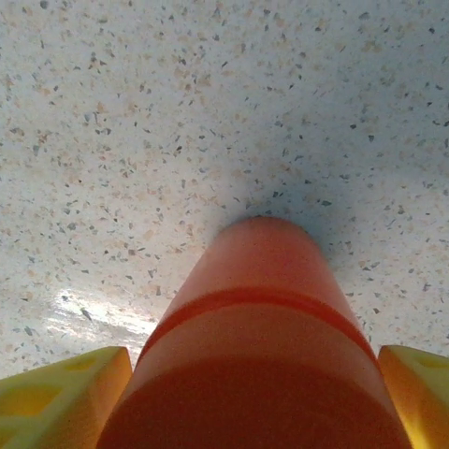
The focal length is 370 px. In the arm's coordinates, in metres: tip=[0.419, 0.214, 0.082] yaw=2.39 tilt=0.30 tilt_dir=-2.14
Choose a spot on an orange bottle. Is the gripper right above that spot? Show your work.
Orange bottle: at (257, 359)
Spot straight below the gripper: (260, 281)
Offset right in the picture ≈ 0.003 m
Offset up in the picture ≈ 0.020 m (measured parallel to the ground, though from here the point appears below the landing spot)
Picture right, in the arm's axes = (cos(yaw), sin(yaw)) = (cos(2.39), sin(2.39)) = (-0.731, 0.683)
Picture up, in the arm's axes = (-sin(yaw), cos(yaw)) = (-0.683, -0.731)
Move = offset right × picture right + offset up × picture up = 0.003 × (-0.731, 0.683) + 0.020 × (-0.683, -0.731) = (-0.016, -0.013) m
Goal = tip + move = (0.419, 0.214) + (-0.016, -0.013) = (0.403, 0.201) m
Length of the move = √((-0.016)² + (-0.013)²) = 0.021 m
Lined up (within 0.02 m)? 0.021 ≥ 0.02, so no
